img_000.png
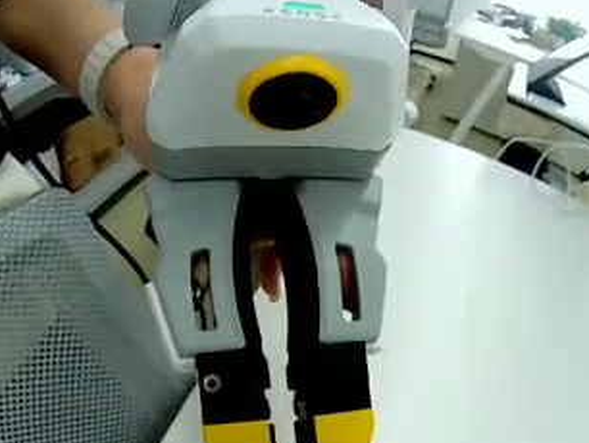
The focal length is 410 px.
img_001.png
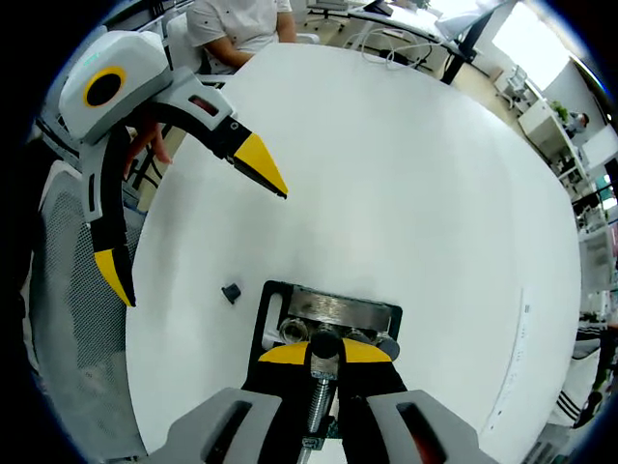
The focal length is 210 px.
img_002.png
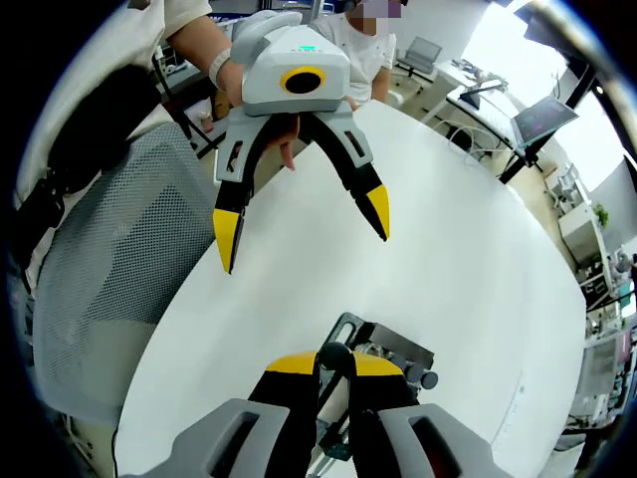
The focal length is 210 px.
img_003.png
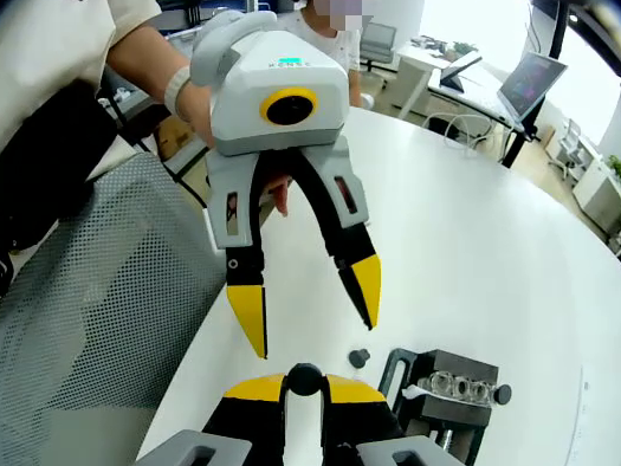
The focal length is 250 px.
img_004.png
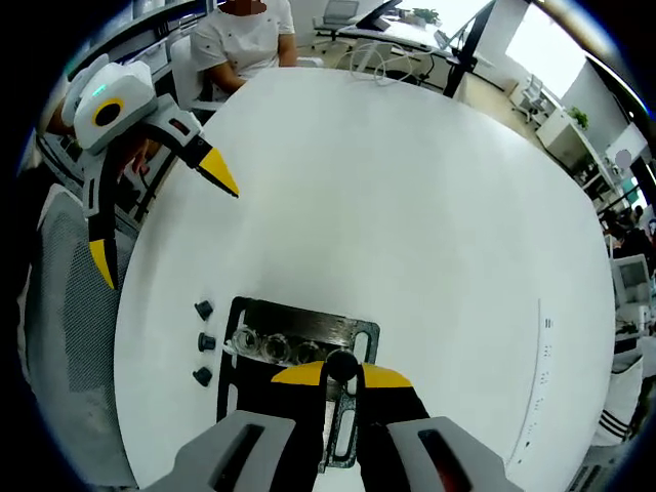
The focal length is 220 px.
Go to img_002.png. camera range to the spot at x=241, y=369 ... 19.1 cm.
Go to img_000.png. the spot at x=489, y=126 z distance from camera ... 234.6 cm.
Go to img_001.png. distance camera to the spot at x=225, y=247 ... 19.1 cm.
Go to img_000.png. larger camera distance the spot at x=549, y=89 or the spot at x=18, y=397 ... The spot at x=549, y=89.
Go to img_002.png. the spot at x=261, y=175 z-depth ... 116.8 cm.
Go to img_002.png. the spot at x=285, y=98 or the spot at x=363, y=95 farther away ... The spot at x=363, y=95.
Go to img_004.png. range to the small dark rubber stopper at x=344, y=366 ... 11.3 cm.
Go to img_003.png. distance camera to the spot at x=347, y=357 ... 21.3 cm.
